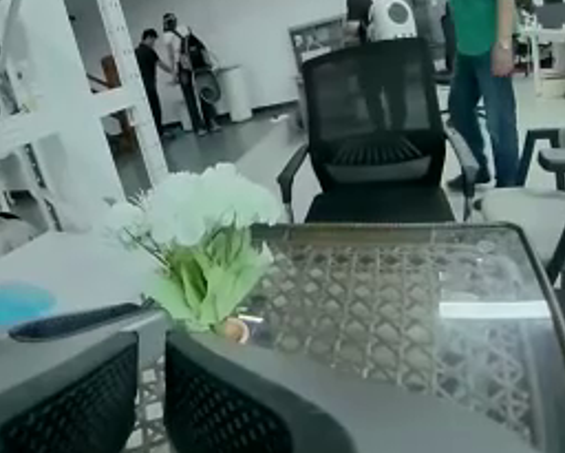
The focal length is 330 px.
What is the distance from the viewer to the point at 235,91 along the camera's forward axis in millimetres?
3948

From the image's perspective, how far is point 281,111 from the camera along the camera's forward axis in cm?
418.8

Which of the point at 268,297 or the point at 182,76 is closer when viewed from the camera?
the point at 268,297

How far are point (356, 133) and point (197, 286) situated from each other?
1074mm

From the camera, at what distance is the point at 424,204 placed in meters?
1.152

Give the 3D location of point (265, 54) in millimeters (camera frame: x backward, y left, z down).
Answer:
(-3933, 105, -2139)

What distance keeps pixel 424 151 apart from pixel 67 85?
1261 millimetres

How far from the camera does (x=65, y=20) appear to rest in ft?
2.781

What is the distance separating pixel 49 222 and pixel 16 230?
129 mm

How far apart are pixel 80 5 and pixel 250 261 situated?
4.613 meters

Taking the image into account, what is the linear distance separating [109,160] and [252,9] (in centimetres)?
356.4

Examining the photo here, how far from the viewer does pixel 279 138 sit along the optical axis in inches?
134.26

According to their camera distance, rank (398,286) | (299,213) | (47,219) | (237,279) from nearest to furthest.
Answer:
1. (237,279)
2. (398,286)
3. (47,219)
4. (299,213)

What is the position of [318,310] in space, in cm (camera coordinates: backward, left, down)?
(-53.0, -5.7, 12.6)

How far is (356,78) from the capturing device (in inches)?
46.71

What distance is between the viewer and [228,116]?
13.541ft

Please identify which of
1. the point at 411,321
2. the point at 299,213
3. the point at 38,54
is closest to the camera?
the point at 411,321

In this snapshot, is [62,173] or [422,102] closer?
[62,173]

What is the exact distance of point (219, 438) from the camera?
0.275 feet

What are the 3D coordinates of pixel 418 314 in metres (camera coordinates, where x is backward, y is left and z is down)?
(-0.492, -0.193, 0.124)

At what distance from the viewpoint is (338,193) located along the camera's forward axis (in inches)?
52.86

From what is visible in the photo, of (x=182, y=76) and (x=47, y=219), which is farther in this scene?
(x=182, y=76)

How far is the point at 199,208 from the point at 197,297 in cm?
8.8
